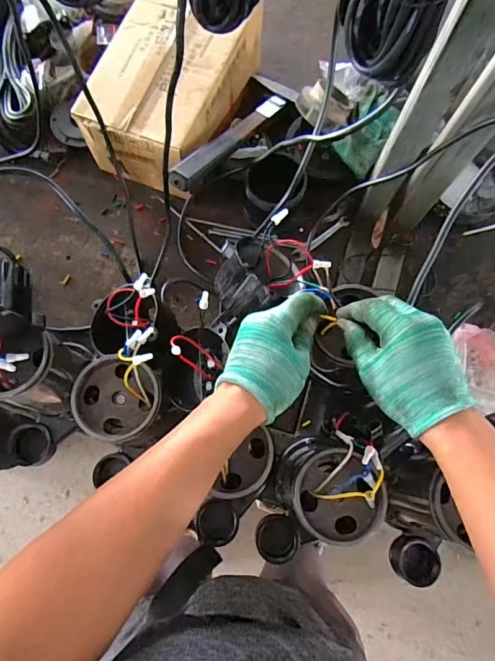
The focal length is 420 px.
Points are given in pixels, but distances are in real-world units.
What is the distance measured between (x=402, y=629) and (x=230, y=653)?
4.026 ft

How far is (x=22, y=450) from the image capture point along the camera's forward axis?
0.577 m

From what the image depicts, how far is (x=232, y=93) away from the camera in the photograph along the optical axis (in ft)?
2.227

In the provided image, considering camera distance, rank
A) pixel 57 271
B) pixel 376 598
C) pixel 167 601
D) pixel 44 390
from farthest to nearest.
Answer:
pixel 376 598 > pixel 57 271 > pixel 44 390 > pixel 167 601

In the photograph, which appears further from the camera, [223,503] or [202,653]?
[223,503]

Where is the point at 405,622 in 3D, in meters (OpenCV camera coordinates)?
(0.457, 0.843, 1.245)

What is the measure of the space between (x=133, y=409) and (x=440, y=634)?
1.279m

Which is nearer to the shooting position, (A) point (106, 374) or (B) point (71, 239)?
(A) point (106, 374)

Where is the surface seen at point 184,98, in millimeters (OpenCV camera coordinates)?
(-91, -333, 592)

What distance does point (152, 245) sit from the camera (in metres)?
0.696

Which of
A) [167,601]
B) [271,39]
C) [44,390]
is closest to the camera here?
[167,601]

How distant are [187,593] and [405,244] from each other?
0.578 meters

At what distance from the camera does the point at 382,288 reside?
66.8cm

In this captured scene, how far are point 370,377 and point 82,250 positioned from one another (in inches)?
20.26

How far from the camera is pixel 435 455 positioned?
35.4 centimetres

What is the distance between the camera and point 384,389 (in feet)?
1.220

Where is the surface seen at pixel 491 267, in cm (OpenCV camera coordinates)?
(39.0, -10.2, 68.0)

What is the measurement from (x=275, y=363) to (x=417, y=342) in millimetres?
121

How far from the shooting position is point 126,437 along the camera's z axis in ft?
1.397

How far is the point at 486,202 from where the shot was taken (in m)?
0.691

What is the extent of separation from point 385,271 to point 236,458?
15.77 inches

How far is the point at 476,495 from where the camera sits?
1.087 feet

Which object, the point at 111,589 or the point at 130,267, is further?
the point at 130,267
